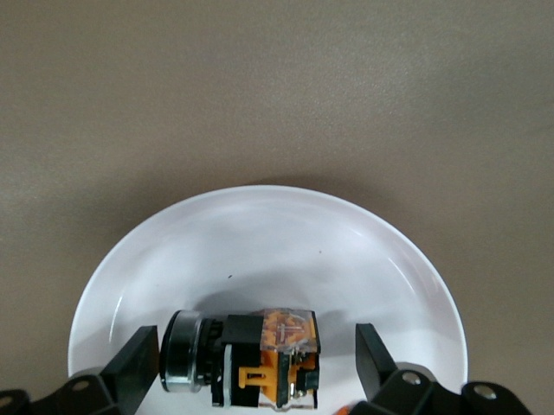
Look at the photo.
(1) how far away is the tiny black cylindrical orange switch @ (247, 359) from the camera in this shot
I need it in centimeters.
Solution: About 13.5 cm
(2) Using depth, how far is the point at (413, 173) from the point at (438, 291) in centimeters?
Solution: About 5.6 cm
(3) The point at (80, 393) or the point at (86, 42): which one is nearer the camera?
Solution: The point at (80, 393)
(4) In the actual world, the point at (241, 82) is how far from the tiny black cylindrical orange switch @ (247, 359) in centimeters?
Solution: About 11.9 cm
